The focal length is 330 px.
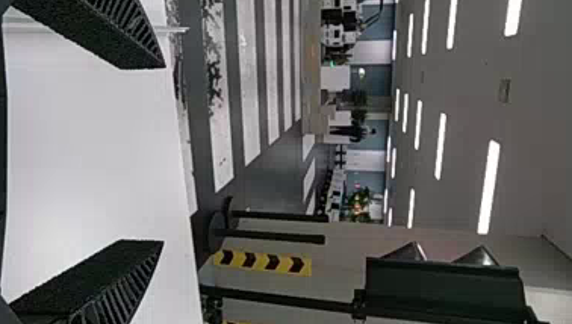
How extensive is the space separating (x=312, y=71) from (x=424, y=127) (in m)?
2.989

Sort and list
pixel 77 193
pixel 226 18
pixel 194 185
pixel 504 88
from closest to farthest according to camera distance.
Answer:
pixel 77 193, pixel 194 185, pixel 226 18, pixel 504 88

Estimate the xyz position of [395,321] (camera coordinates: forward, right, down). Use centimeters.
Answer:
(247.6, 81.9, 119.5)

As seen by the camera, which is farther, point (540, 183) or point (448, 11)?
point (448, 11)

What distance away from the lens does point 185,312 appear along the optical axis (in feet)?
2.295

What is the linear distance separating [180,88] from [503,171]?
3484 millimetres

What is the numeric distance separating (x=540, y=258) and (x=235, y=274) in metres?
2.368

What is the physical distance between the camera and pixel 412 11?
31.160 feet

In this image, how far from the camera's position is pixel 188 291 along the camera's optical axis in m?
0.713

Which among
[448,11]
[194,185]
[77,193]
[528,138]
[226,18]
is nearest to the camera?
[77,193]

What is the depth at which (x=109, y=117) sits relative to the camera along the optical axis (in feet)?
1.539

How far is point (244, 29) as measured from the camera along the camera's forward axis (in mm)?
3157

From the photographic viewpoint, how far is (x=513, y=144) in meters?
3.390

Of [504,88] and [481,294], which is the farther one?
[504,88]

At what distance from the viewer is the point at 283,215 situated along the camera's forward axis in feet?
9.471

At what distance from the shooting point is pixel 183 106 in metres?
2.127

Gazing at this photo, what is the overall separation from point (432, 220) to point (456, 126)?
2.248m

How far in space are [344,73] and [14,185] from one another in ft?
29.007

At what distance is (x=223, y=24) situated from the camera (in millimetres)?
2674

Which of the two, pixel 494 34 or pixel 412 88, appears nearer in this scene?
pixel 494 34

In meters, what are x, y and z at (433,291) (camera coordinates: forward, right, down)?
(1.629, 0.725, 0.637)

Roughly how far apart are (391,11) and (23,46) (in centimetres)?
1299.4

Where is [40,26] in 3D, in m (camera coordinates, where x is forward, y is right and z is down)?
(0.357, -0.276, -0.152)
